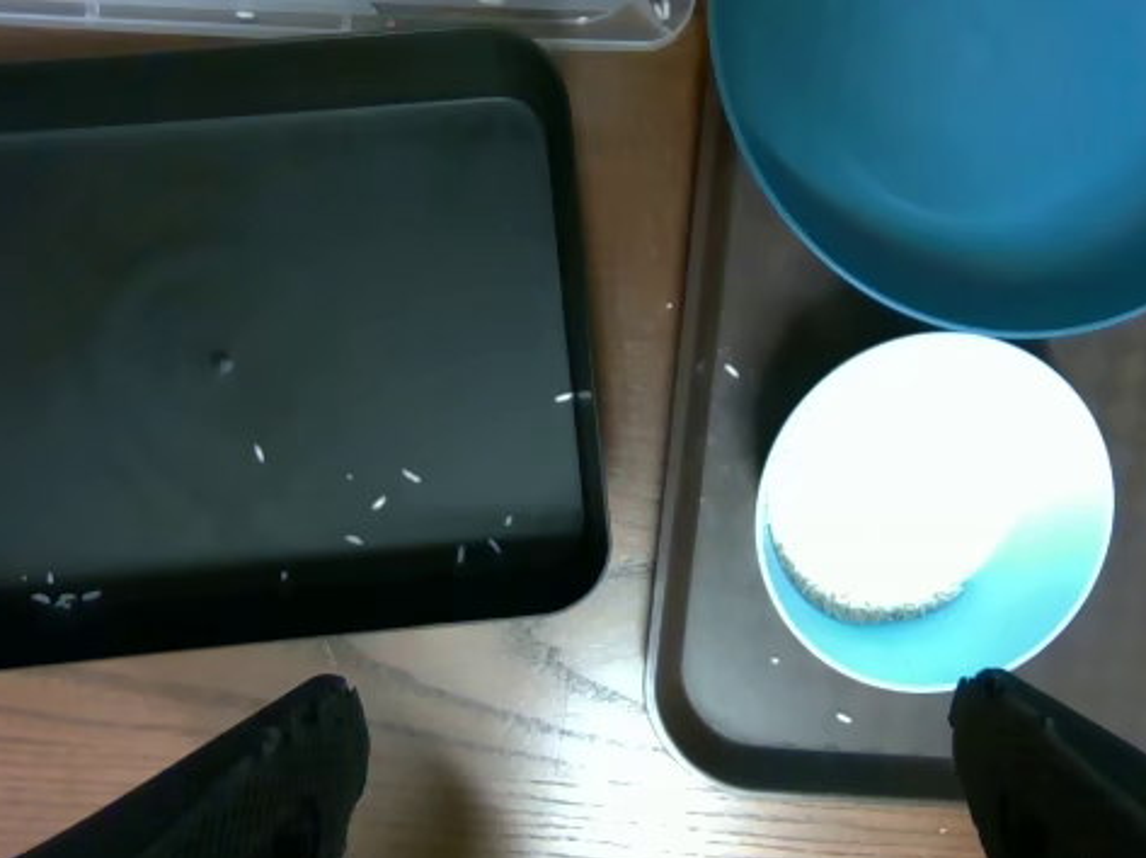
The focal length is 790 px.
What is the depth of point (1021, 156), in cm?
28.2
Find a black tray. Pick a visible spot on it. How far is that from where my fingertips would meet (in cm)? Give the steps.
Where the fingertips would meet: at (644, 716), depth ≈ 9.5 cm
Black tray: at (228, 246), depth ≈ 27.8 cm
Ahead = object depth - fingertip depth = 27.8 - 9.5 = 18.3 cm
Right of the fingertips ≈ -15.0 cm
Down from the fingertips ≈ -10.2 cm
Total distance = √(ahead² + right² + down²) = √(18.3² + (-15.0)² + (-10.2)²) = 25.8 cm
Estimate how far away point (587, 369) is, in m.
0.288
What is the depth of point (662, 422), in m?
0.296
